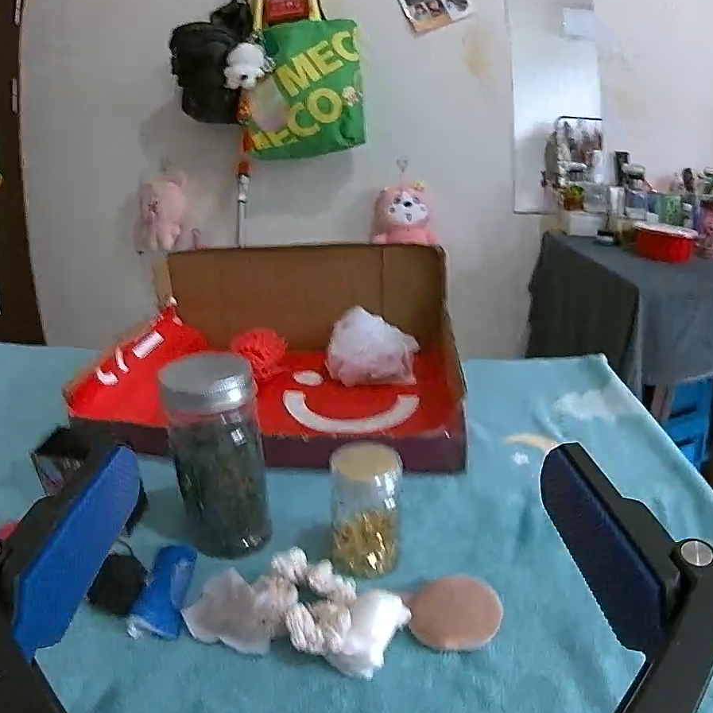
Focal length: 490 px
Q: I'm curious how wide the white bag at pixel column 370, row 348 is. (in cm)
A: Around 9.6 centimeters.
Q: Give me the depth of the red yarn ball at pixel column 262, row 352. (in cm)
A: Around 53.1 centimeters.
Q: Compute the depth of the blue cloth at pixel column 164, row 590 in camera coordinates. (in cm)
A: Around 23.8 centimeters.
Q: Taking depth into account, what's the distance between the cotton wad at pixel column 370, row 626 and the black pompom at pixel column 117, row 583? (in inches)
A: Around 5.7 inches.
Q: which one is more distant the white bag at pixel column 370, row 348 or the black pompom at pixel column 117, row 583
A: The white bag.
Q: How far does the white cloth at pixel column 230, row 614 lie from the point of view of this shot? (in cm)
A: Around 22.9 centimeters.
